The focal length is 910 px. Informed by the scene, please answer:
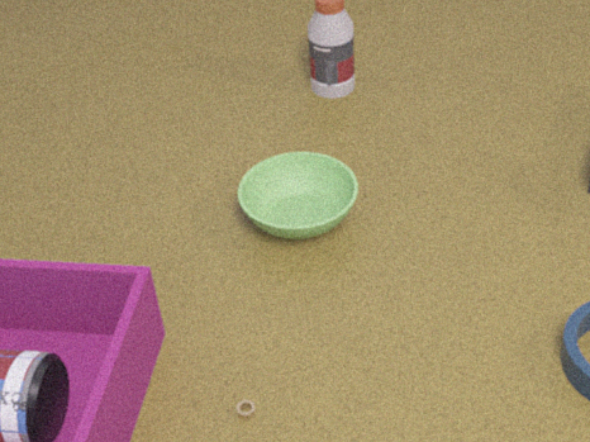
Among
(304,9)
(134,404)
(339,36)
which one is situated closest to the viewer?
(134,404)

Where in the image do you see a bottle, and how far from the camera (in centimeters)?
[331,46], 92.5 centimeters

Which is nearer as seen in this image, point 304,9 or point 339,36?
point 339,36

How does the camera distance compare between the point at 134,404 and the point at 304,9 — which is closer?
the point at 134,404

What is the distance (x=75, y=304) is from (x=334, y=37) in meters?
0.389

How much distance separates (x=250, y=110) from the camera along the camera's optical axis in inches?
37.74

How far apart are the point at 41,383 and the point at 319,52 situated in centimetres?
46.8

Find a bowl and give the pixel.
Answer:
(298,194)

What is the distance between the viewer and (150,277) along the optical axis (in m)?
0.683

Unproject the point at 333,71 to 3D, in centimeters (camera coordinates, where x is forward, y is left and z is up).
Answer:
(94.5, -4.0, 15.7)

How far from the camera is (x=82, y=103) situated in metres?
0.989

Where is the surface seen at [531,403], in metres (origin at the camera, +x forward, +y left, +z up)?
(0.658, -0.171, -0.132)

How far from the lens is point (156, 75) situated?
3.355 feet

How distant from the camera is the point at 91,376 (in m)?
0.700

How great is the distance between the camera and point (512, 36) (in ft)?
3.414

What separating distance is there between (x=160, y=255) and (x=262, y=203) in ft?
0.342

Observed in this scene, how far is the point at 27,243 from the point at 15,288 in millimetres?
122

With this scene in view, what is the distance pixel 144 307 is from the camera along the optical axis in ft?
2.212

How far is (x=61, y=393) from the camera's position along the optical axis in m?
0.652
